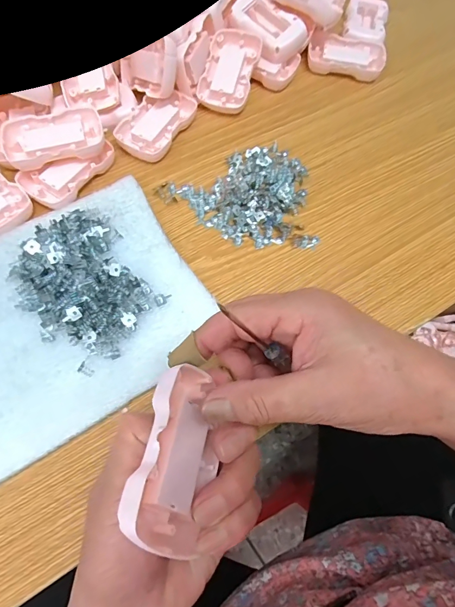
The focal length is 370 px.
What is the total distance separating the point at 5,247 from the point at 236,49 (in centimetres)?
31.6

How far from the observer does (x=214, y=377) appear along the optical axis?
21.6 centimetres

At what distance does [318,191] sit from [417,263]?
11.5cm

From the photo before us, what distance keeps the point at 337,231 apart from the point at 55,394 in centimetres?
27.8

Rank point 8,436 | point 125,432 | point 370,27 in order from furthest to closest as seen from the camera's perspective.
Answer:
point 370,27, point 8,436, point 125,432

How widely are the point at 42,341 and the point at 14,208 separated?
0.435 ft

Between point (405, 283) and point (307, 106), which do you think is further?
point (307, 106)

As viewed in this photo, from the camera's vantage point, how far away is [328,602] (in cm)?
26.9

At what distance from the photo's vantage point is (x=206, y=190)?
358 mm

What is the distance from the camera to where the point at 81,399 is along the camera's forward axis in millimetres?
270

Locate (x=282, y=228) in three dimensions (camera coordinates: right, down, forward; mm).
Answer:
(51, -69, 342)

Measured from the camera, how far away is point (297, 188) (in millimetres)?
365

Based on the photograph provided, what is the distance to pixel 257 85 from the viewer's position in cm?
42.3

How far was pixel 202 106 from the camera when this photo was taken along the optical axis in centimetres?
40.2

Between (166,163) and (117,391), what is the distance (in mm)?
230

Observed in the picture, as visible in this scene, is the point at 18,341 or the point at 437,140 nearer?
the point at 18,341

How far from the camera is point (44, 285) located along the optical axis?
288 mm

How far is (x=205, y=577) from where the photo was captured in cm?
20.1

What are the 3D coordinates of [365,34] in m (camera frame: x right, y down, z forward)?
(0.167, -0.327, 0.448)

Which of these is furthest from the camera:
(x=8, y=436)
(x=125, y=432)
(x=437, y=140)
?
(x=437, y=140)

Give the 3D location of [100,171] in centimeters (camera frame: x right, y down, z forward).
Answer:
(-12.4, -12.9, 36.1)

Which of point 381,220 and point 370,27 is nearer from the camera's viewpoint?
point 381,220

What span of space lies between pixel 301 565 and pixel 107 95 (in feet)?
1.518
